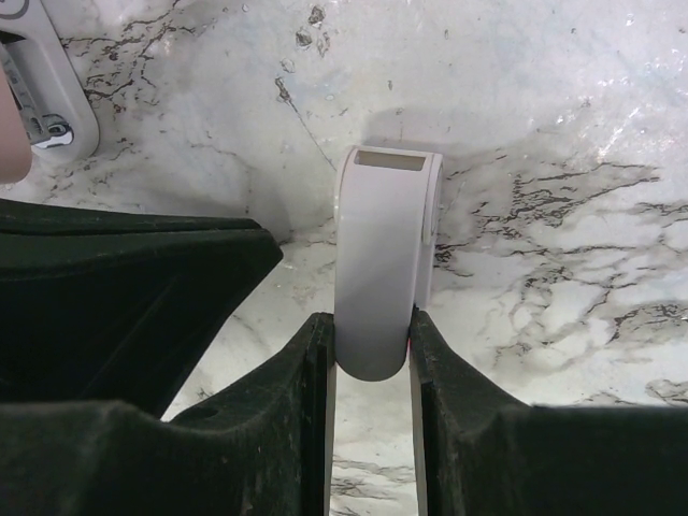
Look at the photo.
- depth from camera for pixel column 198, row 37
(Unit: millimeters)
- Approx. 142 millimeters.
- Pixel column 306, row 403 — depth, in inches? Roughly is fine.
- Approx. 4 inches.
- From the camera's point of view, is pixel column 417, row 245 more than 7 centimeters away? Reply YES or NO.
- YES.
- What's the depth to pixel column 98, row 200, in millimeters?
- Approx. 185 millimeters.
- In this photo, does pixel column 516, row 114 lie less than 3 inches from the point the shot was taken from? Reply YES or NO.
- NO.
